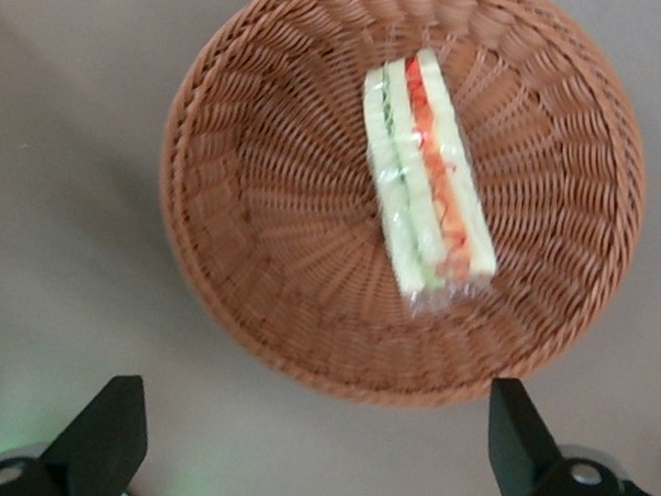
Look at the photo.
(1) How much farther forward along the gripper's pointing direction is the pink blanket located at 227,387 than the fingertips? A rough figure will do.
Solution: I don't see any pink blanket in this image.
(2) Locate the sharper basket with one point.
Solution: 257,235
